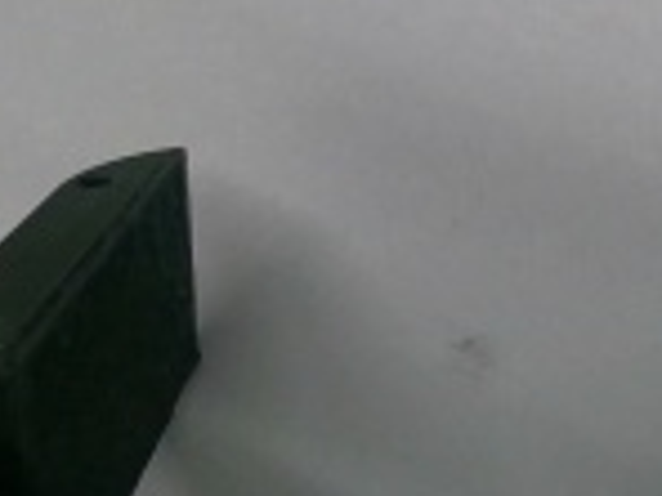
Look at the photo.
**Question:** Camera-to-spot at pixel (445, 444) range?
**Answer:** 10.0 centimeters.

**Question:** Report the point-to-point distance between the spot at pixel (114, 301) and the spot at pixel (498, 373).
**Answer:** 4.4 centimeters.

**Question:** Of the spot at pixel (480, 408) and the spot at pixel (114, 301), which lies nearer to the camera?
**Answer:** The spot at pixel (114, 301).

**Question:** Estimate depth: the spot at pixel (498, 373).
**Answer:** 10.2 centimeters.

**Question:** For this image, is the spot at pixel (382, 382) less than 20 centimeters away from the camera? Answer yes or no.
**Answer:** Yes.

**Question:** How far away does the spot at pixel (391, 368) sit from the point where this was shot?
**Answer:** 10.3 centimeters.

